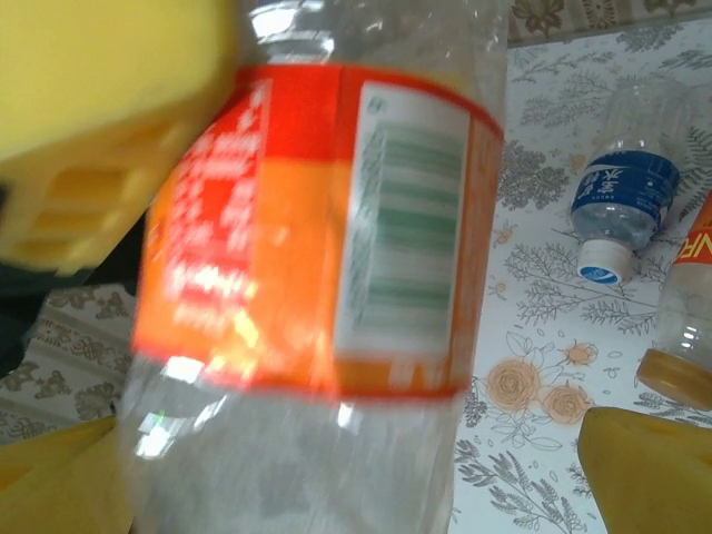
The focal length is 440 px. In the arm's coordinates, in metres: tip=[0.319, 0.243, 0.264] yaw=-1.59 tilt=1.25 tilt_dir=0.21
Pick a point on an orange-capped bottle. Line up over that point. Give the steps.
Orange-capped bottle: pixel (684, 334)
Going straight down, the gripper lands at: (364, 432)
Offset right in the image ≈ 0.087 m
Offset up in the image ≈ 0.101 m
Image right, in the arm's axes = (cos(yaw), sin(yaw)) = (cos(-1.59), sin(-1.59)) = (-0.019, -1.000)
Image up, in the arm's axes = (-sin(yaw), cos(yaw)) = (1.000, -0.019)
Move = offset right · image right + offset up · image up = 0.087 · (-0.019, -1.000) + 0.101 · (1.000, -0.019) = (0.099, -0.089) m
Goal = tip + move = (0.319, 0.243) + (0.099, -0.089) = (0.418, 0.154) m
Distance to move = √(0.099² + (-0.089)²) = 0.133 m
Already lined up (within 0.02 m)? 0.133 ≥ 0.02, so no
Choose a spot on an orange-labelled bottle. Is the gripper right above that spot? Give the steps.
Orange-labelled bottle: pixel (323, 223)
Going straight down, the gripper lands at: (364, 432)
Offset right in the image ≈ 0.029 m (as if seen from straight overhead; perspective puts the point's pixel left of the landing spot)
Offset up in the image ≈ 0.003 m
Image right, in the arm's axes = (cos(yaw), sin(yaw)) = (cos(-1.59), sin(-1.59)) = (-0.019, -1.000)
Image up, in the arm's axes = (-sin(yaw), cos(yaw)) = (1.000, -0.019)
Move = offset right · image right + offset up · image up = 0.029 · (-0.019, -1.000) + 0.003 · (1.000, -0.019) = (0.002, -0.029) m
Goal = tip + move = (0.319, 0.243) + (0.002, -0.029) = (0.321, 0.214) m
Distance to move = √(0.002² + (-0.029)²) = 0.029 m
Lined up (within 0.02 m)? 0.029 ≥ 0.02, so no
